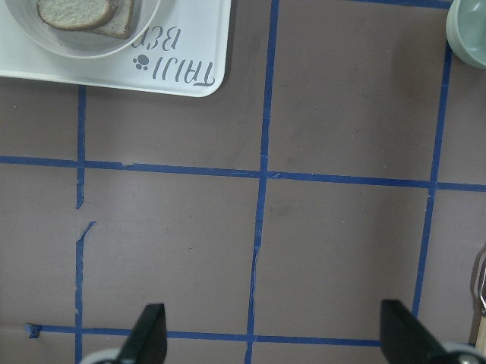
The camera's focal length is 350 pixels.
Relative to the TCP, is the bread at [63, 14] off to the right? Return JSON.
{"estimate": false}

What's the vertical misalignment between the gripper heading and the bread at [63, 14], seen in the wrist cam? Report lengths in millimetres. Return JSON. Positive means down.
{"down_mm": -225}

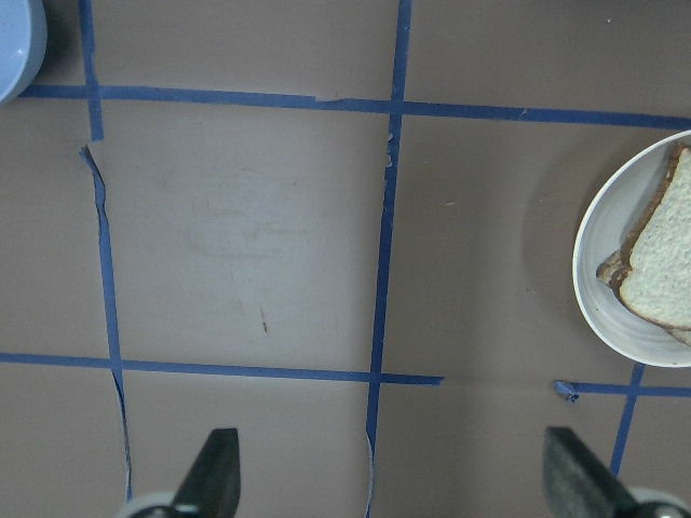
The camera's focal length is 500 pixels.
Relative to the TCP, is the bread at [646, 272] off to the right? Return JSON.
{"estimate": true}

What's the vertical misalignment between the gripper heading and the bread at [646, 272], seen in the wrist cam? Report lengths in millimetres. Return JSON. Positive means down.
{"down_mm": -21}

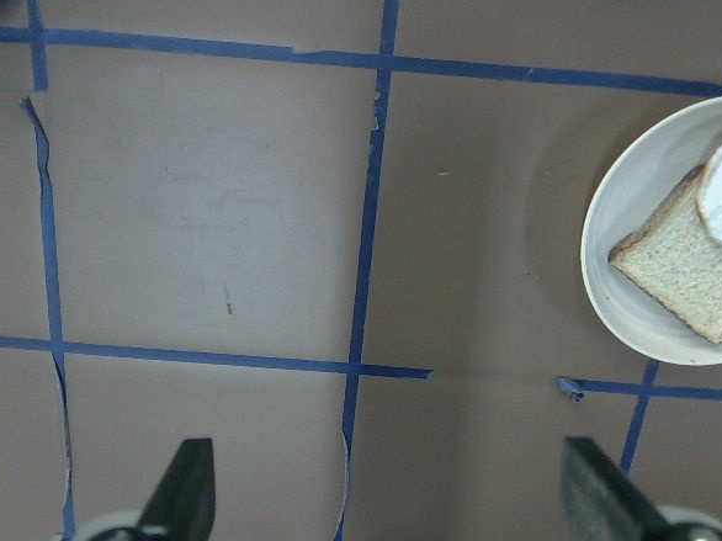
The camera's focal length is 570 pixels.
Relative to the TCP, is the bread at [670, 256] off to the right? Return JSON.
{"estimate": true}

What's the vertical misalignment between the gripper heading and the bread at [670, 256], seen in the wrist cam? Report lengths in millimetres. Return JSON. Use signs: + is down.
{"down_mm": -22}

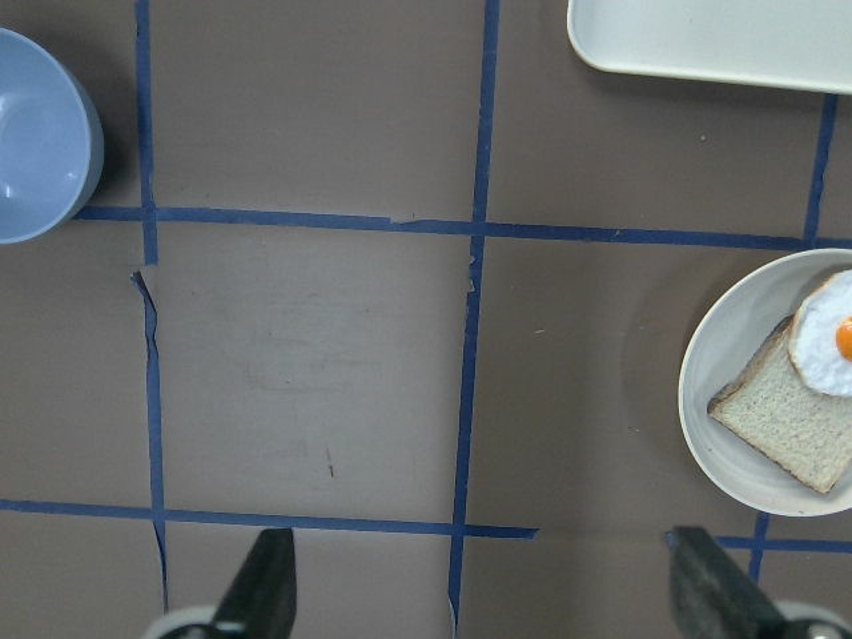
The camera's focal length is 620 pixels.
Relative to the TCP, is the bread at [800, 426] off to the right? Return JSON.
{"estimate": true}

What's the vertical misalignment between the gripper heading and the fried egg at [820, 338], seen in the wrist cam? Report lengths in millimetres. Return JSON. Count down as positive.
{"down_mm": -15}

